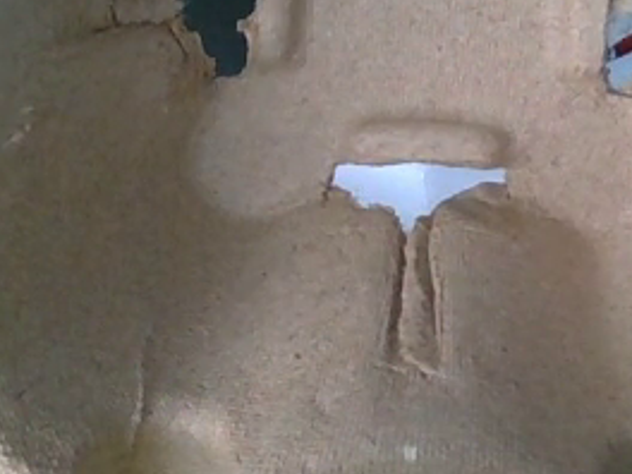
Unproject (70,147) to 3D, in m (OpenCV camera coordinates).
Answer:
(-0.023, -0.009, 0.090)

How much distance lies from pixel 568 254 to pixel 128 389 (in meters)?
0.049

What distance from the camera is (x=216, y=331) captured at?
9.9cm

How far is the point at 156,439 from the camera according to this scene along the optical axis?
0.094 metres

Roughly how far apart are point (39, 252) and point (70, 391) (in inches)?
0.53

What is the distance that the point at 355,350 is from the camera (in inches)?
3.77

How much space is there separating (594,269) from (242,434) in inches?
1.68

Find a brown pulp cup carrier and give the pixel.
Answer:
(417, 68)

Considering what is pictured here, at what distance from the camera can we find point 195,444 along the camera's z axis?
3.65 inches

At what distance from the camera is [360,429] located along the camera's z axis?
3.48 inches

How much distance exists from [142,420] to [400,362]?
26 mm

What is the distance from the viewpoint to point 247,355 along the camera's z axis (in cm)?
9.7

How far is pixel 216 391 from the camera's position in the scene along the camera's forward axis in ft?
0.311

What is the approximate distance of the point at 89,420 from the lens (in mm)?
92

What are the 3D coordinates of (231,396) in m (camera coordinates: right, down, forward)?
(-0.008, 0.016, 0.094)
